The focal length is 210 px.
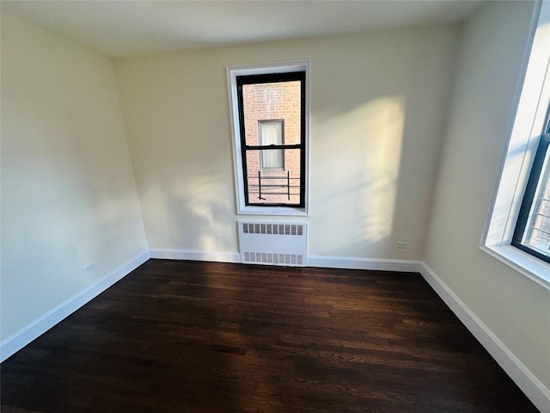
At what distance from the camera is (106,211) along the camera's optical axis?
244 cm

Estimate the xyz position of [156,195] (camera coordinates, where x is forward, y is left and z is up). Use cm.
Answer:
(284, 158, 14)

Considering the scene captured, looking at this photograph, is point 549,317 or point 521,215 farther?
point 521,215

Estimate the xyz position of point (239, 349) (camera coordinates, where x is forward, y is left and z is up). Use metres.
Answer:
(1.65, 0.28, -1.11)

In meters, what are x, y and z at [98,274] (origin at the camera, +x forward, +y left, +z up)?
(2.36, 1.96, -0.75)

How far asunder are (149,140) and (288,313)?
2.58 meters

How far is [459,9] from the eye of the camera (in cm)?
173

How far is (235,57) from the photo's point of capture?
7.54 ft

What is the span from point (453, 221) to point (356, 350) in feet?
4.86

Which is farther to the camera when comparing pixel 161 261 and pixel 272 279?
pixel 161 261

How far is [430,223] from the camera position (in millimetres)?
2365

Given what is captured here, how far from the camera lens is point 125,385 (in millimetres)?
1408

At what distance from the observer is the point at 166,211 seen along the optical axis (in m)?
2.88

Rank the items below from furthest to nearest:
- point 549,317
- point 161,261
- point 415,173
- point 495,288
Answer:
point 161,261, point 415,173, point 495,288, point 549,317

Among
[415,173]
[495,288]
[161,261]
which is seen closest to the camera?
[495,288]

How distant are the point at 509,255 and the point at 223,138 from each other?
2.72 metres

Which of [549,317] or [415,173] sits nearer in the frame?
[549,317]

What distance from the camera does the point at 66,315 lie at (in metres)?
2.03

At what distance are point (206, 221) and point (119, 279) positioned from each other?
123 cm

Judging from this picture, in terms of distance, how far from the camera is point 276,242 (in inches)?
108

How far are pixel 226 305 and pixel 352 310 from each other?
1231 mm

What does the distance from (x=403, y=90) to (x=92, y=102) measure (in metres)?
3.22

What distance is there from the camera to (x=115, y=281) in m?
2.55
